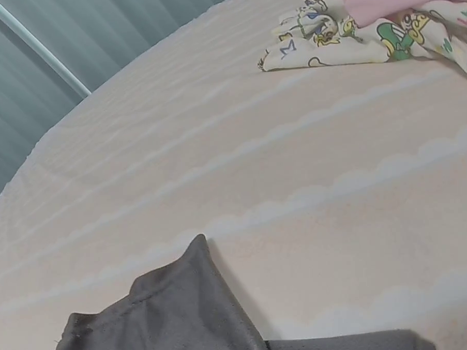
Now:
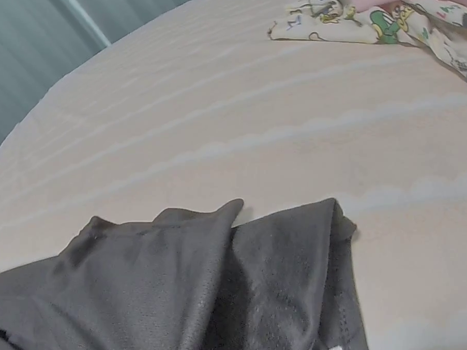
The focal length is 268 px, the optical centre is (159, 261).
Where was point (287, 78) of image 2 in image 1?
[296, 119]
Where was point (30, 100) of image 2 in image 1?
[19, 156]
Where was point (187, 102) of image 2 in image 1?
[181, 158]
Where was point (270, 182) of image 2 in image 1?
[308, 274]
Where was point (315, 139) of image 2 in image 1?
[354, 205]
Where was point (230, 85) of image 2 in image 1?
[228, 134]
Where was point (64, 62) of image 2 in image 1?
[48, 116]
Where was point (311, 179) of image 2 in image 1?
[362, 267]
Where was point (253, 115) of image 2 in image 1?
[265, 173]
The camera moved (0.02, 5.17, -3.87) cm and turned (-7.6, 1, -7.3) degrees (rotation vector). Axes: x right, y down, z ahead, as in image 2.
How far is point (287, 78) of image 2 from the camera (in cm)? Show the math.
Same point in image 1: (296, 119)
Lens distortion: too large to triangulate
Depth ~ 21.3 cm
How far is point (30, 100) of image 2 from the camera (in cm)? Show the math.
Same point in image 1: (19, 156)
Lens distortion: too large to triangulate
Depth ~ 172.8 cm
